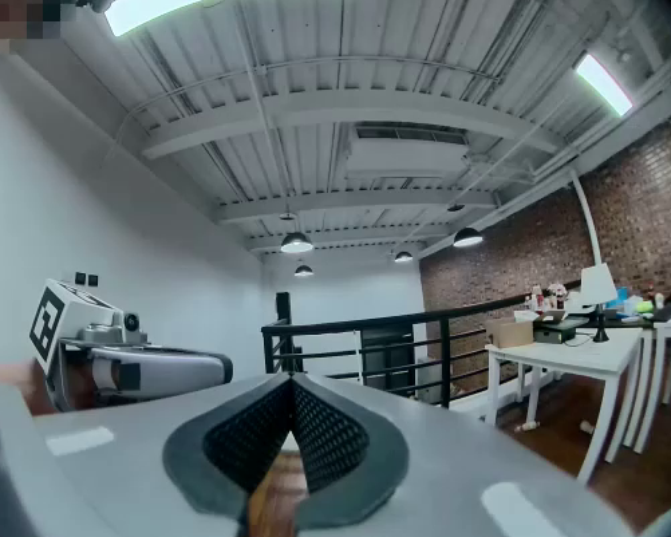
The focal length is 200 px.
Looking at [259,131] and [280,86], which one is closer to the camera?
[280,86]

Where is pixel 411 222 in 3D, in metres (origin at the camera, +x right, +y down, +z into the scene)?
(2.092, -1.227, 5.465)

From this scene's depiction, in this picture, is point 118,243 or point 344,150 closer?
point 118,243

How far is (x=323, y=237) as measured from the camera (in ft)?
17.483

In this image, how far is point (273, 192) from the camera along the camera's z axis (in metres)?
3.215

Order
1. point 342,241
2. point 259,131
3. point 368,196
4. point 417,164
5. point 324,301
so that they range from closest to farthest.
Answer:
point 259,131
point 417,164
point 368,196
point 342,241
point 324,301

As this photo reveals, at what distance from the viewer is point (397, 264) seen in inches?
268.28

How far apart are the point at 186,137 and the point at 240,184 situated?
143.4cm

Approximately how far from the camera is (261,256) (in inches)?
244.29

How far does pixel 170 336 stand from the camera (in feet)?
5.973

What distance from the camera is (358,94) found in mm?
1578

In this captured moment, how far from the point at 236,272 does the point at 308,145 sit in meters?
3.014

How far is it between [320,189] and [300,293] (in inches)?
143.87

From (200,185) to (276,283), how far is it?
13.471ft

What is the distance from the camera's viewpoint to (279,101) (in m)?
1.491

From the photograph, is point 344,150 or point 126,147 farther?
point 344,150

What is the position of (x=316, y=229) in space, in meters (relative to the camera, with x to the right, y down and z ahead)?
(-0.472, -1.013, 5.214)

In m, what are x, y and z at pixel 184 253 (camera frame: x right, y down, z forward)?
(-1.988, -0.210, 2.222)

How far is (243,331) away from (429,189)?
486.4cm

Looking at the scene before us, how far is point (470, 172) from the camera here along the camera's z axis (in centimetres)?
314.9

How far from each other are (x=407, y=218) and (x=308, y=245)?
3.171 metres

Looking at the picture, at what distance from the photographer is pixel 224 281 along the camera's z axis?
3.432m

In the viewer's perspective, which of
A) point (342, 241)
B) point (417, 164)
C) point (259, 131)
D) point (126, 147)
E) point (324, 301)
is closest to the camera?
point (126, 147)
